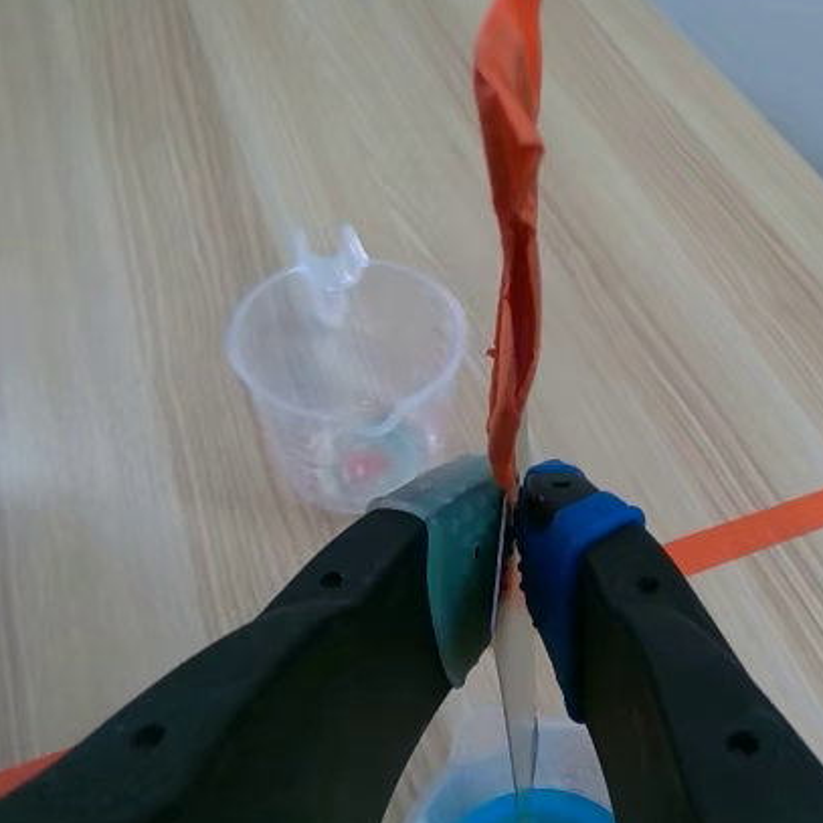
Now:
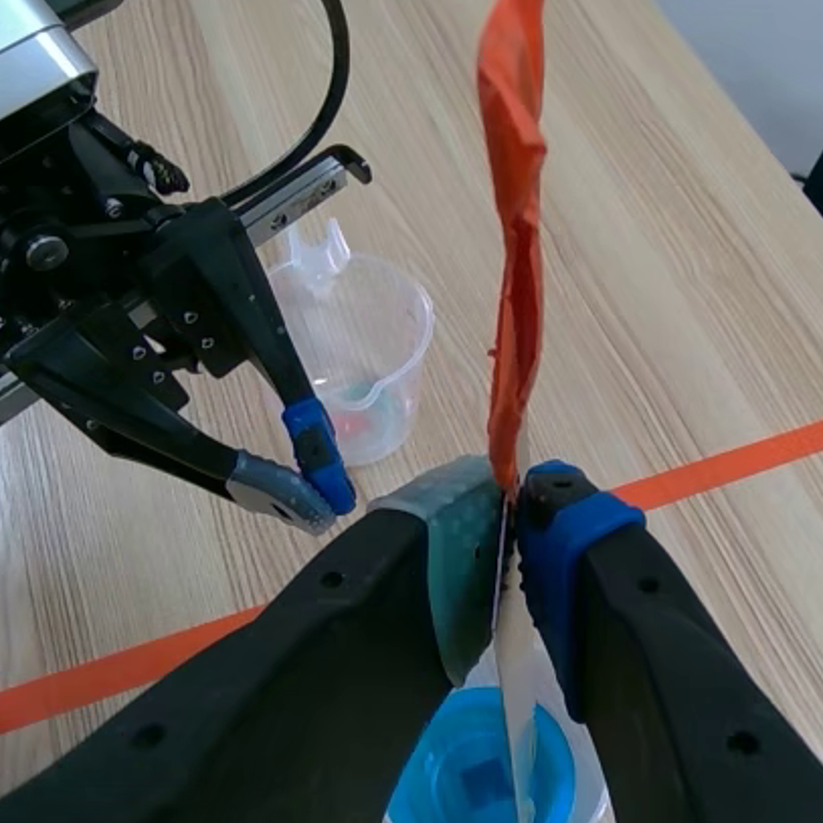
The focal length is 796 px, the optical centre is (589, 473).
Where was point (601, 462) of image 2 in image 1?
[661, 505]
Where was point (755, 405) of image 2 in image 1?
out of view
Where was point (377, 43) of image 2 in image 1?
[395, 72]
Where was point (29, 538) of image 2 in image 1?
out of view
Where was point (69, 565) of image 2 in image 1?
[12, 636]
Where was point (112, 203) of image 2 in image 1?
moved
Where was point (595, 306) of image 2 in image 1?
[643, 335]
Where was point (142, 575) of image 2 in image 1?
[103, 648]
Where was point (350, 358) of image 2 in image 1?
[365, 392]
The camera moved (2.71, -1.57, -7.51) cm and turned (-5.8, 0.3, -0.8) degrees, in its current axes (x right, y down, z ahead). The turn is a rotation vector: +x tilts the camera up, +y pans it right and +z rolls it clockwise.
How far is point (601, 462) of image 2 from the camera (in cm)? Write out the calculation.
Match in image 1: (661, 505)
Lens distortion: small
With the camera's turn undone = (661, 505) rotated by (5.8, -0.3, 0.8) degrees = (657, 425)
Shift in x = 657 - 601 = 56 px
Pixels from centre = 657 - 589 = 68 px
Depth = (focal length * move right - pixels from centre * move ahead) / shift = (796 * 2.71 - 68 * (-7.51)) / 56 = (2157.16 - (-510.68)) / 56 = 2667.84 / 56 = 47.6 cm
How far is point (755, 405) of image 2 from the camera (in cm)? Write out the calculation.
Match in image 1: out of view, so can't triangulate
Depth by eye ≈ 51.0 cm
